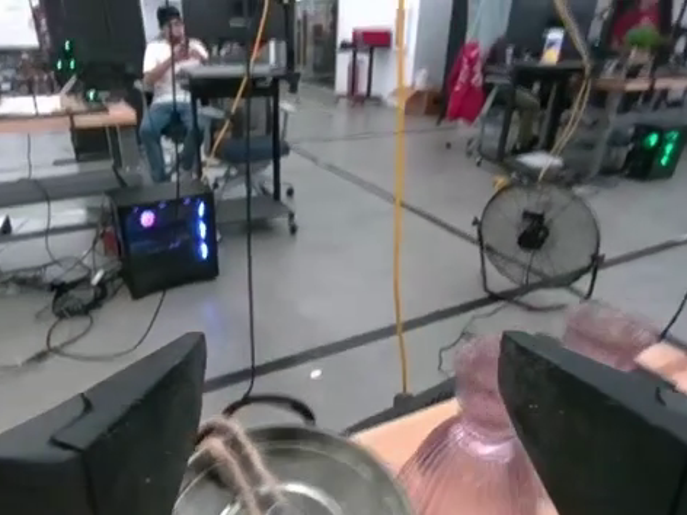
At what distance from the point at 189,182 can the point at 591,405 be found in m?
2.623

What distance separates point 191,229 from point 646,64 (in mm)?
3918

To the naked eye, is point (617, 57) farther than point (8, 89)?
Yes

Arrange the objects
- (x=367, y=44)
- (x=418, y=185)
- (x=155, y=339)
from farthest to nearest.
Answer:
(x=367, y=44)
(x=418, y=185)
(x=155, y=339)

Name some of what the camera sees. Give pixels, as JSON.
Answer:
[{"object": "pink glass holder", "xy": [475, 435]}]

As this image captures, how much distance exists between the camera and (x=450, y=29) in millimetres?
5392

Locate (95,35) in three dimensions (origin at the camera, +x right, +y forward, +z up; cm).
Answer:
(-131.2, 238.6, 117.5)

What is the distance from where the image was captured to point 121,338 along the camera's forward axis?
2009 mm

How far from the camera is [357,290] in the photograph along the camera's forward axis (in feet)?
7.909

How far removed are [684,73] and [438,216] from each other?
2.672m

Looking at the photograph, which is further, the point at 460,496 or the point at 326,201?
the point at 326,201

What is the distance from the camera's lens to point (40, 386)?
1702mm

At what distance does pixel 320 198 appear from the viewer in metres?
3.643

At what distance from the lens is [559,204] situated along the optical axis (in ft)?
7.840

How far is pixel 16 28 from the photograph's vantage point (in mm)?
3487

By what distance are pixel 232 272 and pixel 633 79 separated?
3.467 m

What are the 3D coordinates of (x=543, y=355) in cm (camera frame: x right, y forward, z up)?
(3.7, 9.1, -1.9)

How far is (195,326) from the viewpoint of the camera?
2076 millimetres
